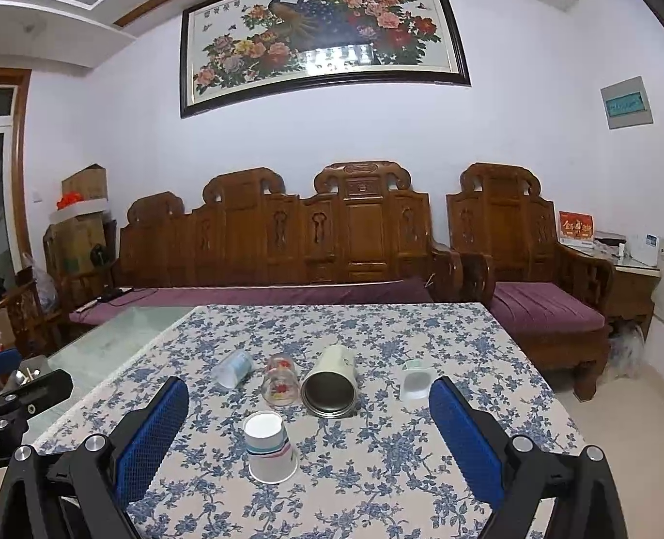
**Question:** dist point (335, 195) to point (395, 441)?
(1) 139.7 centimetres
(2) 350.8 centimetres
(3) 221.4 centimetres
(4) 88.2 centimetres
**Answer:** (1) 139.7 centimetres

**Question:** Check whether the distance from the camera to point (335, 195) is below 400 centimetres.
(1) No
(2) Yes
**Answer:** (2) Yes

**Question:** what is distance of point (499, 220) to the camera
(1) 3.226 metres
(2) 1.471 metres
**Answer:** (2) 1.471 metres

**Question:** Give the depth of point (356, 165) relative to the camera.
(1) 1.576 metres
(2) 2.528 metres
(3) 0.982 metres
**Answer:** (1) 1.576 metres

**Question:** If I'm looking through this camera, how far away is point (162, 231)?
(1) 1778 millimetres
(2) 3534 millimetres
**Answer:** (1) 1778 millimetres

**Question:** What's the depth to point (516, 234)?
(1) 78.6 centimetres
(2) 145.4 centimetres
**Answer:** (2) 145.4 centimetres

